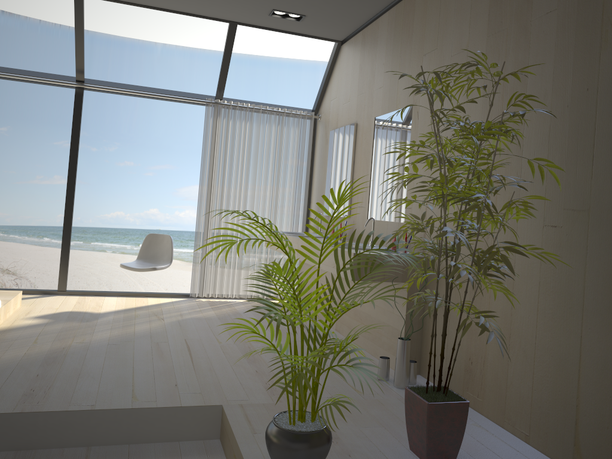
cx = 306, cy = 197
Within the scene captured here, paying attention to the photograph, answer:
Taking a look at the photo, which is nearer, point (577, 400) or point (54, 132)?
point (577, 400)

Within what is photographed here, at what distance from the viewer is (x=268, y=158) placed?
18.7 ft

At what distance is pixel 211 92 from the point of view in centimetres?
1568

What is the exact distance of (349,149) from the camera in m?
4.90

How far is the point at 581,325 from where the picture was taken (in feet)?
7.42

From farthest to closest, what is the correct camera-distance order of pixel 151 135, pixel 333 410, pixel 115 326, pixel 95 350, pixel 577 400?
1. pixel 151 135
2. pixel 115 326
3. pixel 95 350
4. pixel 333 410
5. pixel 577 400

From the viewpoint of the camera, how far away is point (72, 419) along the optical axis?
8.10ft

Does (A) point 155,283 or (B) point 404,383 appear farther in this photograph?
(A) point 155,283

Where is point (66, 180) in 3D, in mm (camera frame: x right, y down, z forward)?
(-6587, -466, 14522)

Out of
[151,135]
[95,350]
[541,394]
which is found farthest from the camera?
[151,135]

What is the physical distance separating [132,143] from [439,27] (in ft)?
42.6

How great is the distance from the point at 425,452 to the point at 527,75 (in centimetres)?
188

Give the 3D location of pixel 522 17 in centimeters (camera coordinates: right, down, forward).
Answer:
(114, -95, 278)

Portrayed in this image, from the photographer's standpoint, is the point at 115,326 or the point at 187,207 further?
the point at 187,207

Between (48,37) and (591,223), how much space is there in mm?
15178

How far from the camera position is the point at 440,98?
1.99 meters

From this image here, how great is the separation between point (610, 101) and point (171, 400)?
8.11 feet

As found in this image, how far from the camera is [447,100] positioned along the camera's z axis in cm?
341

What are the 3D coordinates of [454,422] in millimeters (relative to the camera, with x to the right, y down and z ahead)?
(623, 944, 2218)

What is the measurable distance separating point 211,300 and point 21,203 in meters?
10.7

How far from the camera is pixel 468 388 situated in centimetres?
297

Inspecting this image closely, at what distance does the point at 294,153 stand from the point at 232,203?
884 mm

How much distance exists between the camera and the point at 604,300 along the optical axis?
2.16 meters
